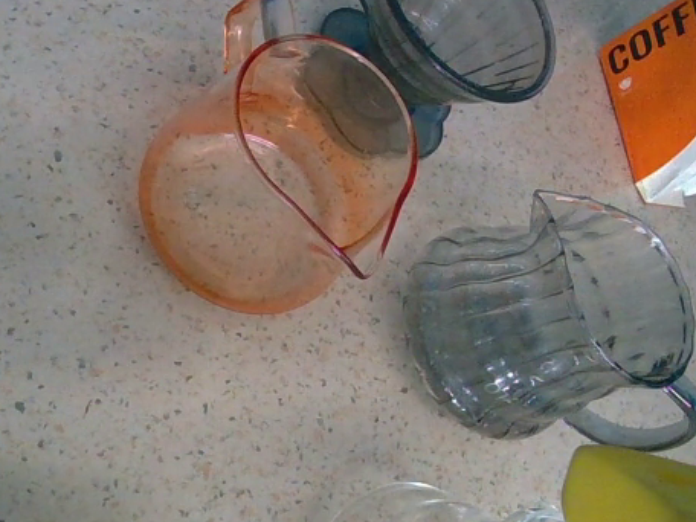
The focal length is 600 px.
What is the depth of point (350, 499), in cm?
26.4
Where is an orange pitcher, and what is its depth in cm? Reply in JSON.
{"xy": [225, 219], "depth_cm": 28.0}
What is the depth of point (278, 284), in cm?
27.0
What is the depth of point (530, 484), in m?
0.309
